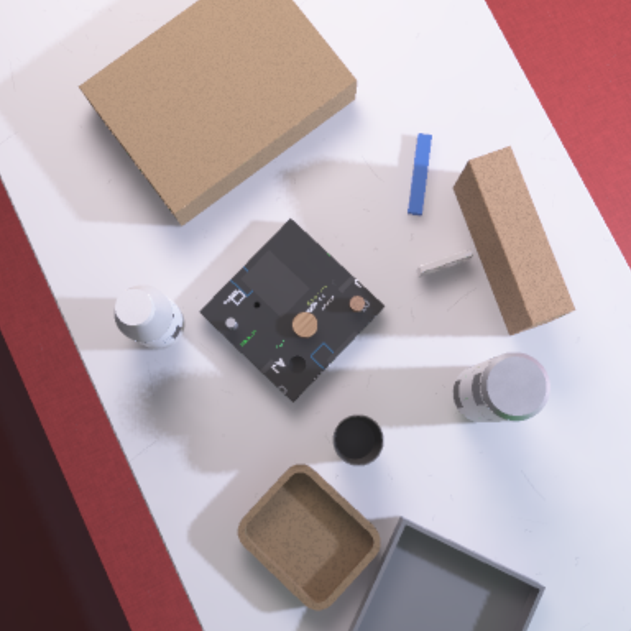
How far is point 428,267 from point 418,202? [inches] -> 2.6
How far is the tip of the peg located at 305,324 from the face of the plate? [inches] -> 0.3
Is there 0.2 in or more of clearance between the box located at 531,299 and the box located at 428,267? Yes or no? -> Yes
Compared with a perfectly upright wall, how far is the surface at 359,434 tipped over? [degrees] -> 89
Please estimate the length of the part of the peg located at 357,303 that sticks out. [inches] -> 0.4
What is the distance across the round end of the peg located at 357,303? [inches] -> 0.5
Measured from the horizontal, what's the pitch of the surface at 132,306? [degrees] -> 0
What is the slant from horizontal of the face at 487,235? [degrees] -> 90
